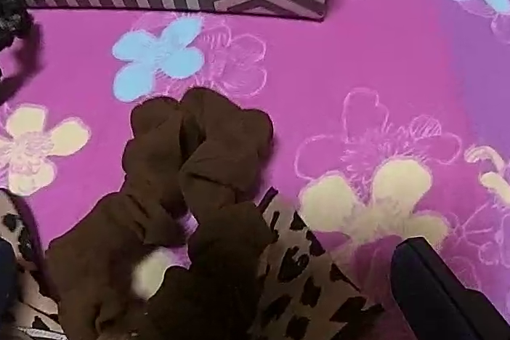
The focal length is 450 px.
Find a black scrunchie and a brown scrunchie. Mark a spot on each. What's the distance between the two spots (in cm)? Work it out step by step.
Black scrunchie: at (1, 23), depth: about 15.4 cm
Brown scrunchie: at (194, 155), depth: about 12.0 cm
Gap across the image: about 8.5 cm
Depth gap = 15.4 - 12.0 = 3.4 cm
Total distance = sqrt(gap across the image^2 + depth gap^2) = sqrt(8.5^2 + 3.4^2) = 9.2 cm
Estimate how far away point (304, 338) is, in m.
0.099
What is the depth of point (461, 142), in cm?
12.9
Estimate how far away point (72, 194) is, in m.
0.140
